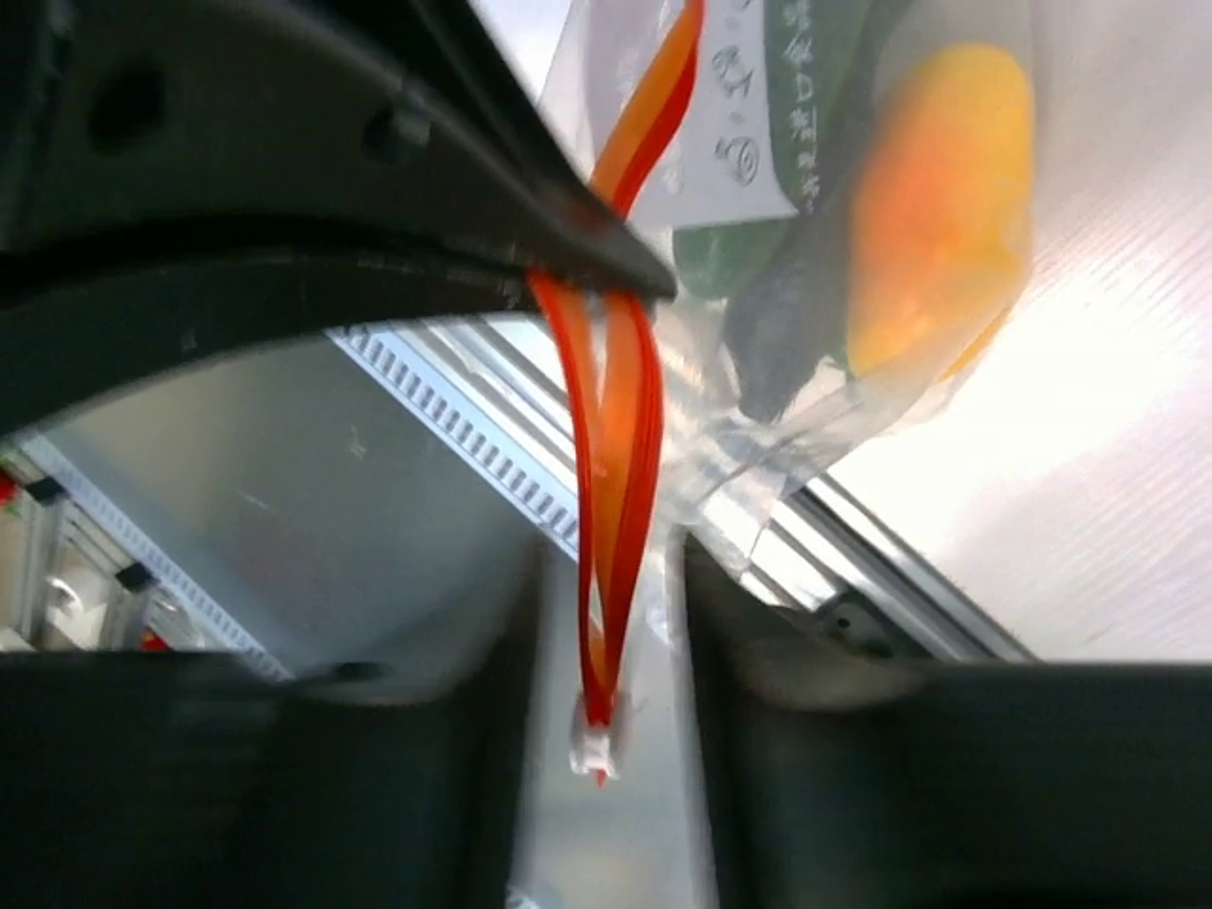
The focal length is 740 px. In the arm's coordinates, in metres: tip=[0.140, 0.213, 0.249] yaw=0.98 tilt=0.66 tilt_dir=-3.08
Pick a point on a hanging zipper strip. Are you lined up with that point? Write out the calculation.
Hanging zipper strip: pixel (618, 434)
Going straight down, the gripper lands at: (608, 543)
Error right in the image ≈ 0.001 m
Error up in the image ≈ 0.022 m
Image right, in the arm's axes = (cos(yaw), sin(yaw)) = (cos(0.98), sin(0.98)) = (0.557, 0.830)
Image up, in the arm's axes = (-sin(yaw), cos(yaw)) = (-0.830, 0.557)
Move = error right × image right + error up × image up = 0.001 × (0.557, 0.830) + 0.022 × (-0.830, 0.557) = (-0.018, 0.013) m
New position = tip + move = (0.140, 0.213) + (-0.018, 0.013) = (0.122, 0.226) m
Length of the move = √((-0.018)² + 0.013²) = 0.022 m
Lined up (within 0.02 m)? 0.022 ≥ 0.02, so no
